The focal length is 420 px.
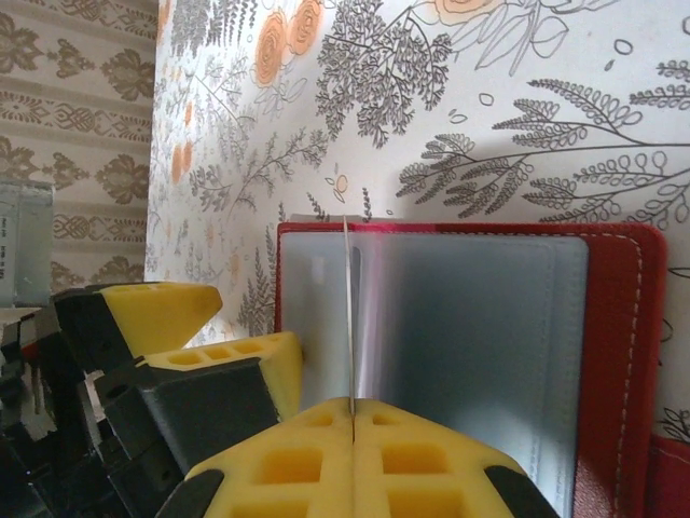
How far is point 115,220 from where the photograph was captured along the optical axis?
1.913ft

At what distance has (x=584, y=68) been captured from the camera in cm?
9.5

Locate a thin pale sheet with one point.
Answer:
(348, 313)

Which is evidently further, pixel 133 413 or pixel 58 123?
pixel 58 123

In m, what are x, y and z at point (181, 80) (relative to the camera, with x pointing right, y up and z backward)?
(-0.163, 0.174, -0.408)

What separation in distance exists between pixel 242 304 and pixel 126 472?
142mm

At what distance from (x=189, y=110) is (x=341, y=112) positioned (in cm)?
26.0

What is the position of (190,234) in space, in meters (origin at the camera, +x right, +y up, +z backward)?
(-0.137, 0.021, -0.364)

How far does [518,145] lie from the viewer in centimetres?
10.9

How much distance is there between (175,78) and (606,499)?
47.7 cm

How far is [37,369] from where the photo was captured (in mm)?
154

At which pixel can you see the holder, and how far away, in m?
(620, 356), 0.083 m

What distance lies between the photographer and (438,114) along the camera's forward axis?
132 millimetres

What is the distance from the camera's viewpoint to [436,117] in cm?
13.2

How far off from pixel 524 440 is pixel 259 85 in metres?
0.229

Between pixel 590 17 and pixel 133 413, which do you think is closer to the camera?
pixel 590 17

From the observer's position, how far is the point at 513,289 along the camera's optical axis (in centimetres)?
10.0

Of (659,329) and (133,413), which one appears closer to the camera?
(659,329)

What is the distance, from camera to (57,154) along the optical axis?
1.762 ft
